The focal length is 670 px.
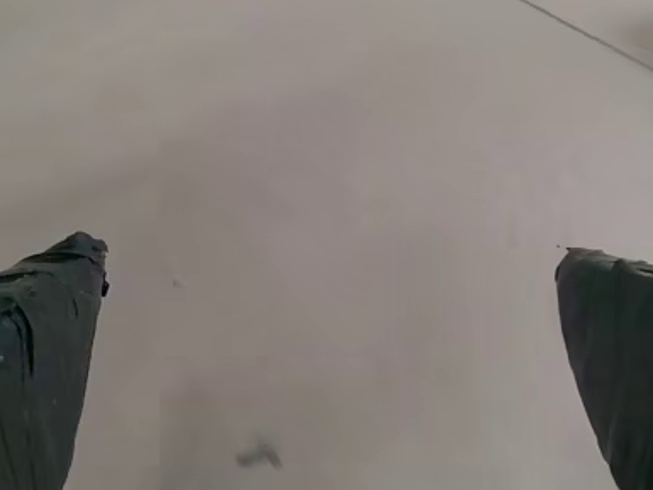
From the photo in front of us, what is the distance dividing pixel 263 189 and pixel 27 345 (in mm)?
114

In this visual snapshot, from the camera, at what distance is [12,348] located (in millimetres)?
66

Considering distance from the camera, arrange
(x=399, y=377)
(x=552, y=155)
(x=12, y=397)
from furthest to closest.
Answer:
(x=552, y=155)
(x=399, y=377)
(x=12, y=397)

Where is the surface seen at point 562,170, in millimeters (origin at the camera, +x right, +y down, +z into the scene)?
(68, -22, 202)

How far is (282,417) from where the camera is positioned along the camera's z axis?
5.15 inches

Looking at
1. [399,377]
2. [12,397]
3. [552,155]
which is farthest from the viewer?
[552,155]

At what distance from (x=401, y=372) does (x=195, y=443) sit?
0.045 meters

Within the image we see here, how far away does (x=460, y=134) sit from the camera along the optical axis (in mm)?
207

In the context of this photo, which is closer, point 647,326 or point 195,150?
point 647,326

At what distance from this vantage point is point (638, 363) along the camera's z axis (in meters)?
0.084

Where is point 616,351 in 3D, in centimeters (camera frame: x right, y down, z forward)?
(3.7, 1.3, 8.9)

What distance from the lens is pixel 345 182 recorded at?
18.7 cm

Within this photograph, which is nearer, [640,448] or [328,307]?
[640,448]

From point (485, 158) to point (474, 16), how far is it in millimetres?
84

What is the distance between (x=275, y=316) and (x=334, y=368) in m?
0.018

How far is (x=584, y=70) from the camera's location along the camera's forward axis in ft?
0.792

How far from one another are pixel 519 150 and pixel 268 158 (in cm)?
7.6

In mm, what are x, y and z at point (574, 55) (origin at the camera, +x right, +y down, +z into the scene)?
(89, -69, 248)

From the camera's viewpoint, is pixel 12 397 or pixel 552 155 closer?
pixel 12 397

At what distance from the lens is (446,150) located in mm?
202

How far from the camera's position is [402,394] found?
13.8 cm

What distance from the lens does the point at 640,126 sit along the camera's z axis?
227 millimetres

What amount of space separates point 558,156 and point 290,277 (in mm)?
101
